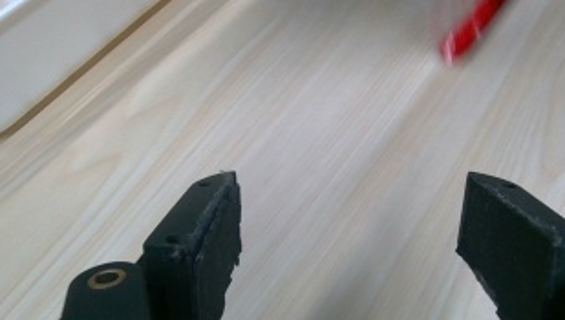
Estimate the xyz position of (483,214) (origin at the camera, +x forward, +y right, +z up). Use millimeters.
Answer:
(81, 43, -12)

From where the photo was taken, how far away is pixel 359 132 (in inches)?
7.25

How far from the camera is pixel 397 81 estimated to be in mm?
197

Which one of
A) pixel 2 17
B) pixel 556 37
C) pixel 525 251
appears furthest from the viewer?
pixel 556 37

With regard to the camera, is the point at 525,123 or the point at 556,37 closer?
the point at 525,123

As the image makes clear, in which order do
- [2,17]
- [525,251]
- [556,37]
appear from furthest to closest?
[556,37] → [2,17] → [525,251]

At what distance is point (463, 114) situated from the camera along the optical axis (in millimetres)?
183

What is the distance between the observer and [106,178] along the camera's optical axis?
0.186 m

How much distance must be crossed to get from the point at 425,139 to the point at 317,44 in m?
0.078

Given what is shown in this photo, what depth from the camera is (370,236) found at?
15.9cm

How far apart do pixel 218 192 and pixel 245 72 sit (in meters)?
0.136

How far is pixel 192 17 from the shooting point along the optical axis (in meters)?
0.233

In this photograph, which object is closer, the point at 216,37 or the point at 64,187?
the point at 64,187

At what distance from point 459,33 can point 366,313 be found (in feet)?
0.499

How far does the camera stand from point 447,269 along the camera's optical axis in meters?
0.149

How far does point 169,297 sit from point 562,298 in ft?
0.216

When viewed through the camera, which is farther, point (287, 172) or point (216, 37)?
point (216, 37)

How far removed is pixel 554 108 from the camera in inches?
7.05

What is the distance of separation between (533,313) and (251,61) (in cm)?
17.7

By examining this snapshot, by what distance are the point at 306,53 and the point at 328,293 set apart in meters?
0.123

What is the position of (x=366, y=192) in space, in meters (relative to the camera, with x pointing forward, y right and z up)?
(0.169, 0.037, -0.014)

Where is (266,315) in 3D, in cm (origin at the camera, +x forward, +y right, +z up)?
(14.9, -0.6, -5.9)

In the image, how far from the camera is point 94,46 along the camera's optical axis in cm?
21.1
